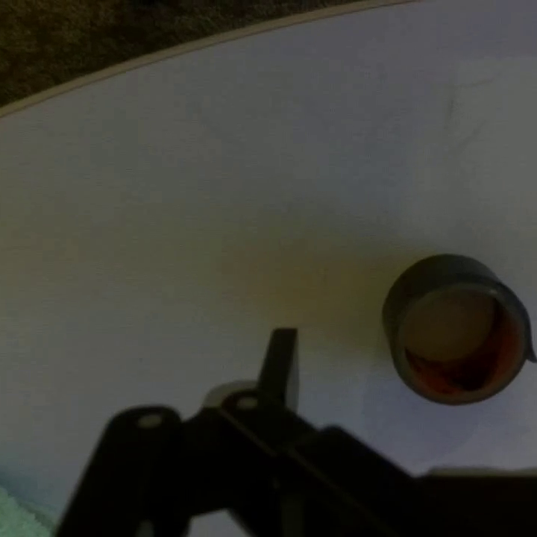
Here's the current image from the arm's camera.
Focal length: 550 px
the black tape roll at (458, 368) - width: 4.8 centimeters
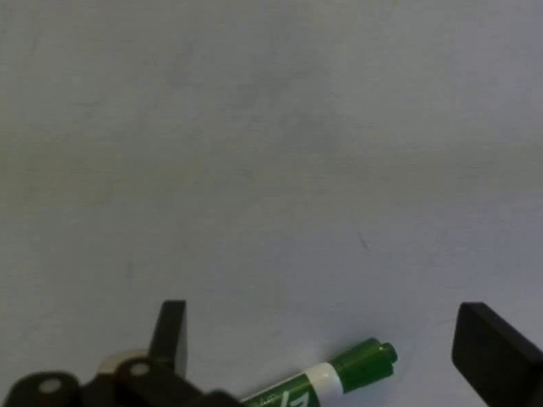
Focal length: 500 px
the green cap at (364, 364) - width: 1.7 centimeters
